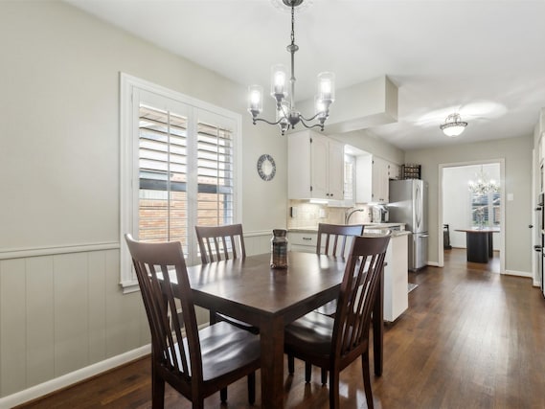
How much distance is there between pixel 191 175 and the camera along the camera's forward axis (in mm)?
2661

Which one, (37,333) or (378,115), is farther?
(378,115)

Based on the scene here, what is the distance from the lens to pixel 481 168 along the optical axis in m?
8.30

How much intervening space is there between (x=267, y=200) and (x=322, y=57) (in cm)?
163

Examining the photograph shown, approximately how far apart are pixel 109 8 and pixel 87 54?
1.15ft

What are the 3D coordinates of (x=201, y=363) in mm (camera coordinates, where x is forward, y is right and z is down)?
(1184, -289, 649)

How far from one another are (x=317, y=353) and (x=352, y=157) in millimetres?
4361

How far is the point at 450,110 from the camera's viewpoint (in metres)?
3.91

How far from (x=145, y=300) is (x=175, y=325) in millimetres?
227

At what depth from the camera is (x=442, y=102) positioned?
3.63 meters

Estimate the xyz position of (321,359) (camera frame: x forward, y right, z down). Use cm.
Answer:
(145, 25, 78)

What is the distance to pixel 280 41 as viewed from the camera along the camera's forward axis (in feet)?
7.82

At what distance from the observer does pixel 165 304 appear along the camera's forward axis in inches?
52.6

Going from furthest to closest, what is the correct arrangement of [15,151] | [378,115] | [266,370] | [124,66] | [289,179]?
[289,179] → [378,115] → [124,66] → [15,151] → [266,370]

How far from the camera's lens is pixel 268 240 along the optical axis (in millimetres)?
3477

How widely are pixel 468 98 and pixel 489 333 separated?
104 inches

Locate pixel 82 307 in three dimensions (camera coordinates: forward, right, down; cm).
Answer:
(202, -131, 72)

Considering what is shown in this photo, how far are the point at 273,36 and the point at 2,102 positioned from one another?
6.10ft

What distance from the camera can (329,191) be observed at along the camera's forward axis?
3995 mm

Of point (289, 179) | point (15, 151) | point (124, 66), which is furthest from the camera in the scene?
point (289, 179)

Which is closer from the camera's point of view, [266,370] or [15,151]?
[266,370]

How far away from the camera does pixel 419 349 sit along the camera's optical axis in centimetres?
247

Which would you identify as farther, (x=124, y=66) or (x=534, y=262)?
(x=534, y=262)
